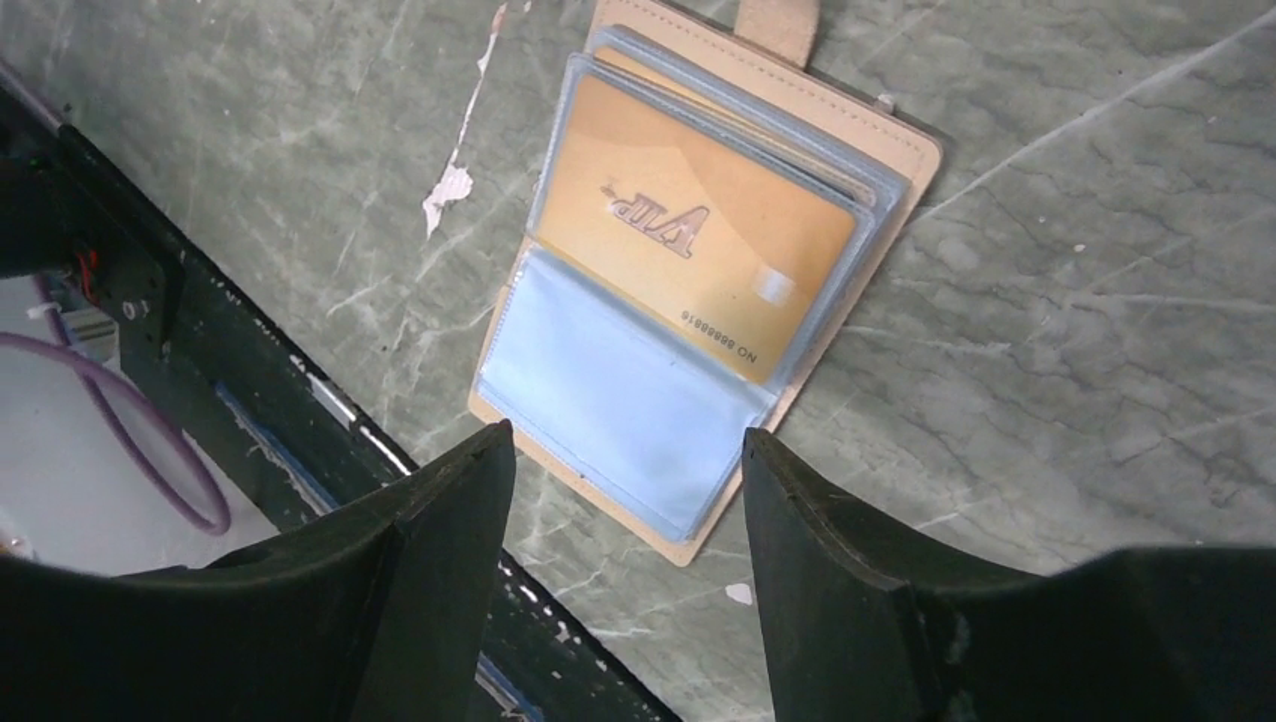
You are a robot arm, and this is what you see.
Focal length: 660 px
Input: the card holder near (x=631, y=405) or the gold card near (x=706, y=239) nearer to camera
a: the card holder
b: the gold card
Output: b: the gold card
Input: Longest visible extent of the gold card near (x=706, y=239)?
a: 0.153 m
b: 0.085 m
c: 0.496 m
d: 0.276 m
Output: b: 0.085 m
Input: How wide is the gold card near (x=706, y=239), so I know how far to open the claw?
a: 0.034 m
b: 0.053 m
Output: b: 0.053 m
